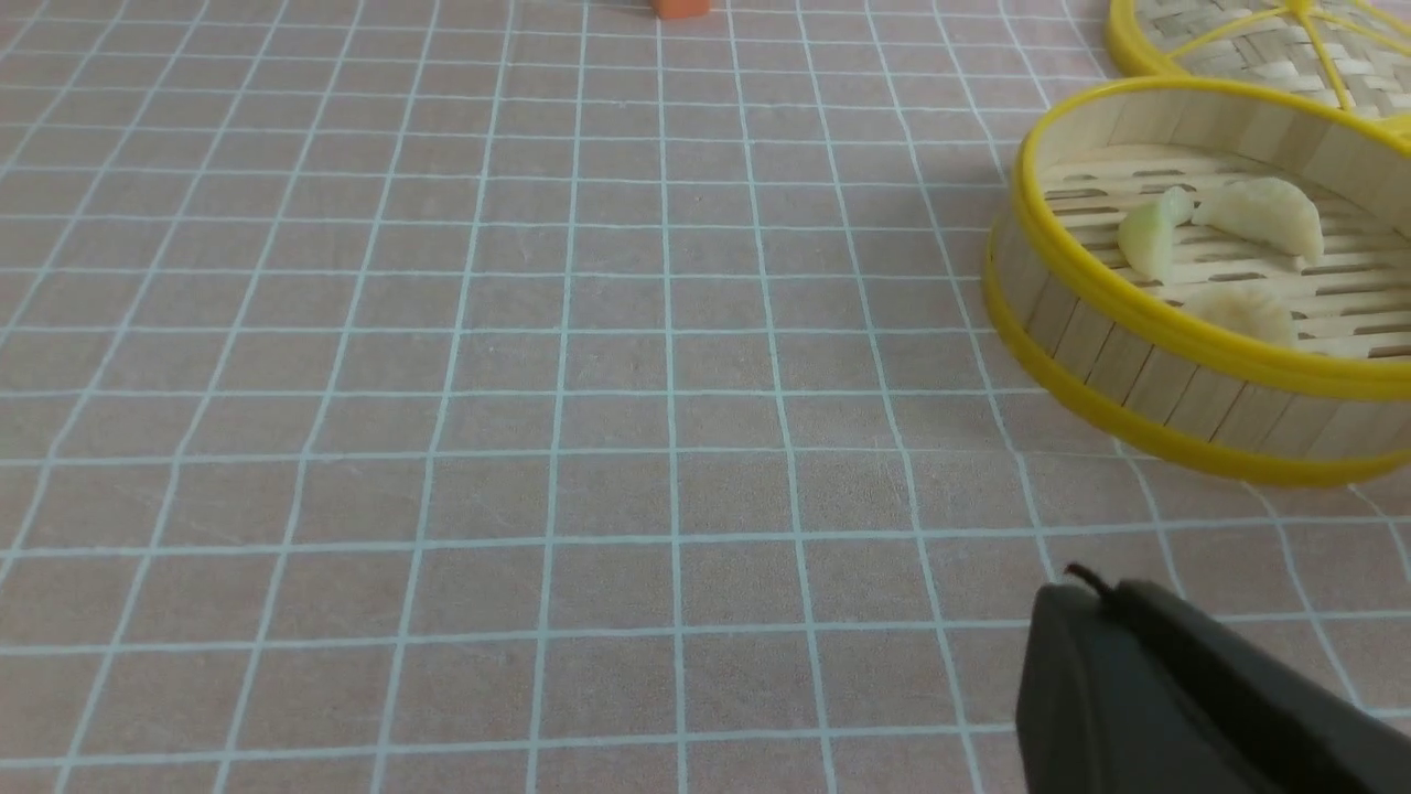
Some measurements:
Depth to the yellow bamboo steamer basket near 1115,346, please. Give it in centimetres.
The yellow bamboo steamer basket near 1115,346 sits about 40.7 centimetres away.
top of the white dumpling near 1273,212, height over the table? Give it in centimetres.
It reaches 5.5 centimetres.
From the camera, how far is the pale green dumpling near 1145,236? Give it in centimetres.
Around 46.3 centimetres.
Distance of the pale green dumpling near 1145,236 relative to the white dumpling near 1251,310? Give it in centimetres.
Somewhere around 6.9 centimetres.
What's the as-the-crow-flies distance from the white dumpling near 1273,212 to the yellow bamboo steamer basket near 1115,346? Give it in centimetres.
I get 13.4 centimetres.
